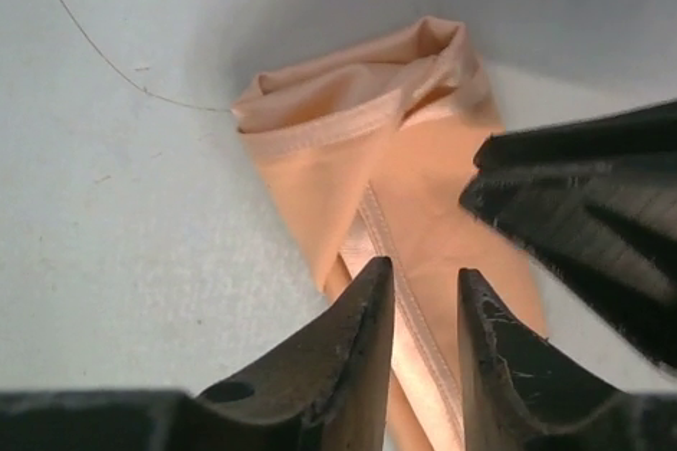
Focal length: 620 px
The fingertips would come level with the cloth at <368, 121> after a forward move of 2.1 in.
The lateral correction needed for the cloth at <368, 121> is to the left.
